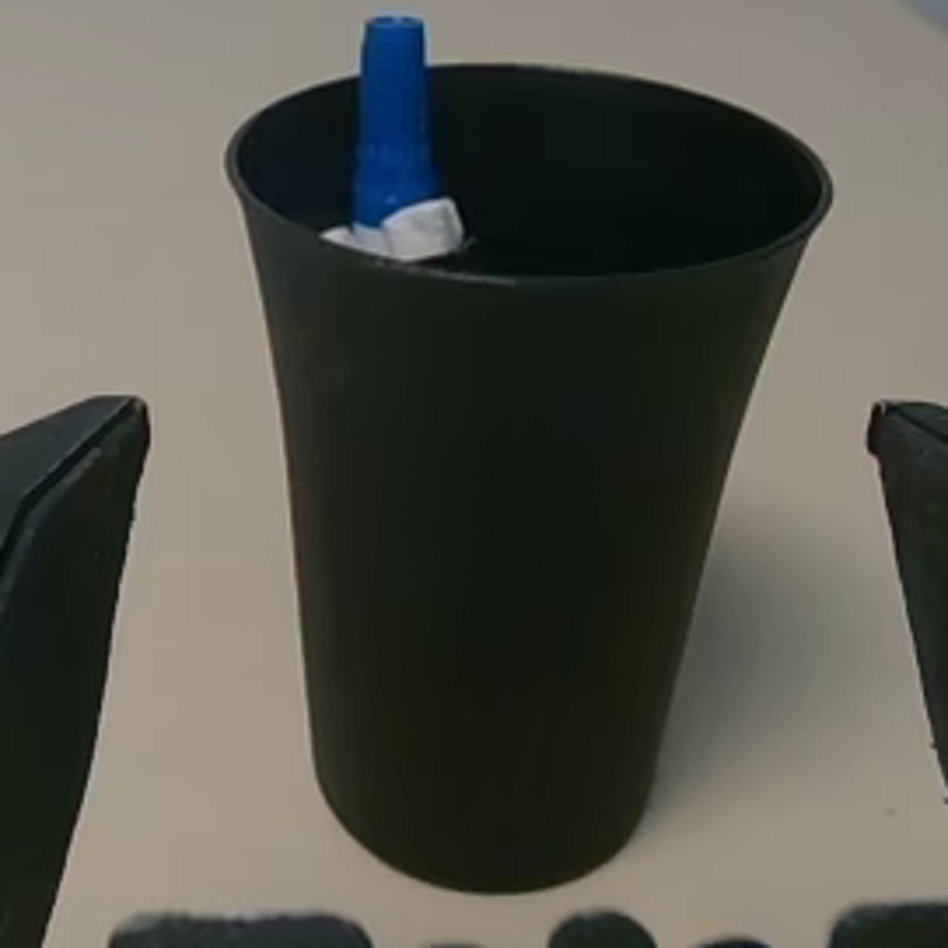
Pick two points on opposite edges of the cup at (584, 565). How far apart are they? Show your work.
True size: about 12.7 cm
Edge pixels: (512, 66), (625, 842)
Apparent size = sqrt((625 - 512)^2 + (842 - 66)^2) = 784 px
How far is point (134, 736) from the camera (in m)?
0.247
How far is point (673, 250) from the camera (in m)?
0.211
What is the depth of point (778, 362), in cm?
37.4
